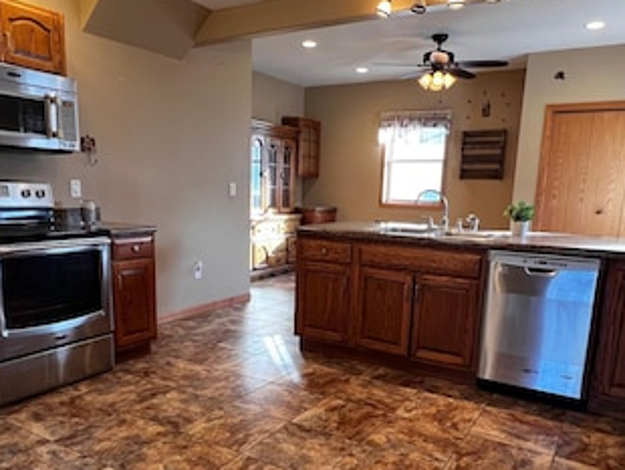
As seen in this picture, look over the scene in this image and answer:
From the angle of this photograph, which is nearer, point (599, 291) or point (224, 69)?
point (599, 291)

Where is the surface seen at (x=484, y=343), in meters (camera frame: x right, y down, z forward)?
(1.00, 0.65, 3.07)

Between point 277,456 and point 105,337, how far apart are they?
1537 mm

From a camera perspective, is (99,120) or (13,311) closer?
(13,311)

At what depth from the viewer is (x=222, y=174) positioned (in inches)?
199

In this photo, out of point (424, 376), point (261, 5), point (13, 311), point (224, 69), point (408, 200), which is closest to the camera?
point (13, 311)

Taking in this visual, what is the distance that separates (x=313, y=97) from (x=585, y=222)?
13.3ft

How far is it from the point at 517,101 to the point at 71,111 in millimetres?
5096

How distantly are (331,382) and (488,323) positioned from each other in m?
0.99

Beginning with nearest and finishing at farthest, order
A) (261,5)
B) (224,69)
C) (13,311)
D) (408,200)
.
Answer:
(13,311) → (261,5) → (224,69) → (408,200)

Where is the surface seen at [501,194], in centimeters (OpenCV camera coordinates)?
(232, -45, 673)

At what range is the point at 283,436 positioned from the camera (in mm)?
2467

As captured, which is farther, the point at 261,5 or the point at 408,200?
the point at 408,200

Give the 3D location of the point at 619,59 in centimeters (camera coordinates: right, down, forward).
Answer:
(295, -164, 542)

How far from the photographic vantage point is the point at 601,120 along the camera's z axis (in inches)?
217

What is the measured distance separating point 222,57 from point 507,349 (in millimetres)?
3493

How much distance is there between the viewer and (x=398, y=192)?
292 inches

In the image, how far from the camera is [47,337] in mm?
2905

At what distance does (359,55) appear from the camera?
236 inches

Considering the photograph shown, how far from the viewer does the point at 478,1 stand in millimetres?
3374

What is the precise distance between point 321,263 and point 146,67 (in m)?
2.06

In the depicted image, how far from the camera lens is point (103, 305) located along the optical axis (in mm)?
3232

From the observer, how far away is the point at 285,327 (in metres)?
4.43
